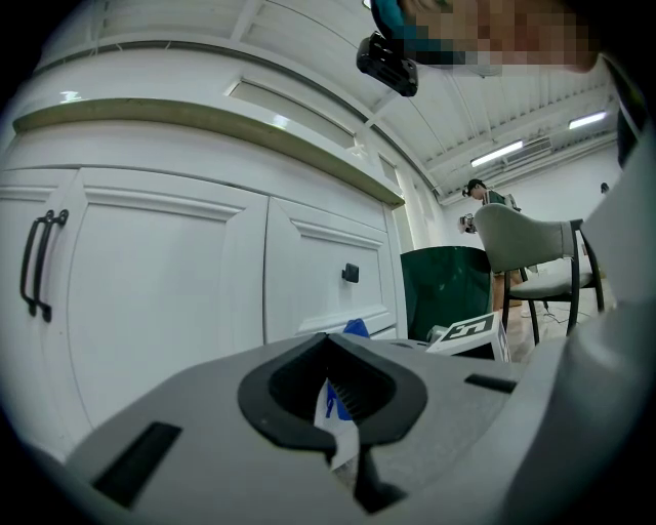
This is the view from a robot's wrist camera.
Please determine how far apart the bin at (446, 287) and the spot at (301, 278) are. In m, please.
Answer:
Best guess: 0.803 m.
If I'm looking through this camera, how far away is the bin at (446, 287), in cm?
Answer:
About 67.1 cm from the camera.
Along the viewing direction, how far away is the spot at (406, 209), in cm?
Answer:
Close to 228.4 cm.
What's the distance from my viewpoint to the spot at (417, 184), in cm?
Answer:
It's about 286.4 cm away.
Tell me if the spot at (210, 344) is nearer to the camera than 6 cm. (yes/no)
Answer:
No.
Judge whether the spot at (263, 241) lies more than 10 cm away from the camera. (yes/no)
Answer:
Yes.
